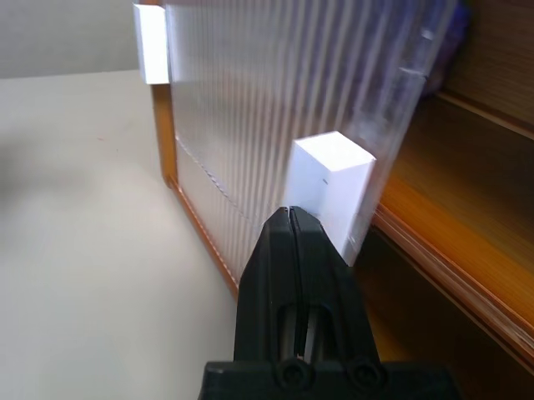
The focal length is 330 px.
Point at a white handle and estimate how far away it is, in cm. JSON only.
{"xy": [330, 188], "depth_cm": 9.2}
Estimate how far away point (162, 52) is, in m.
0.25
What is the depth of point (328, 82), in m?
0.11
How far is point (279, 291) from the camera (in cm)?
7.2
